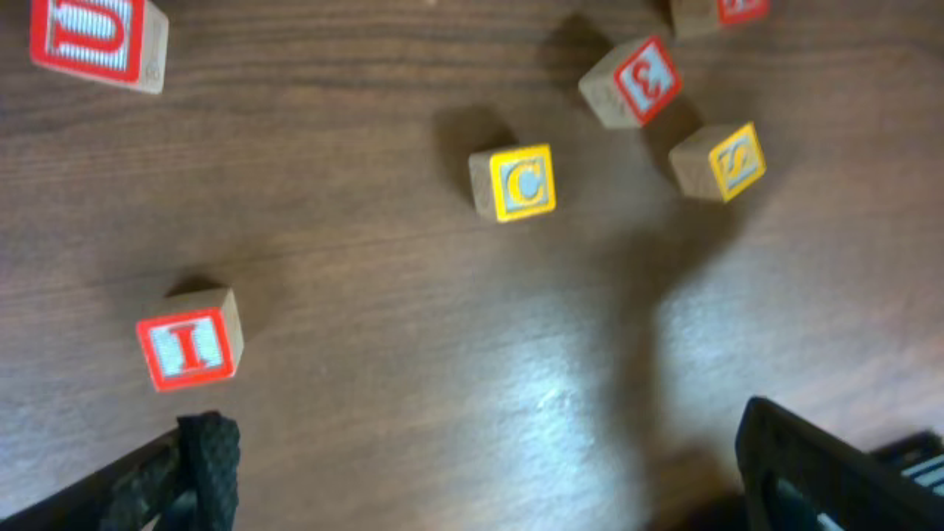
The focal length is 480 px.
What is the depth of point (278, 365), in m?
0.232
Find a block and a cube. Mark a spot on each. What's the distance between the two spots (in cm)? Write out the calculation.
Block: pixel (192, 331), depth ≈ 18.8 cm
Cube: pixel (512, 170), depth ≈ 21.5 cm
Difference in the image plane ≈ 14.6 cm
Depth difference = 21.5 - 18.8 = 2.7 cm
Straight-line distance = sqrt(difference in the image plane^2 + depth difference^2) = sqrt(14.6^2 + 2.7^2) = 14.8 cm
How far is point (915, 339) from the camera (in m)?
0.392
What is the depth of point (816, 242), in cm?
32.9
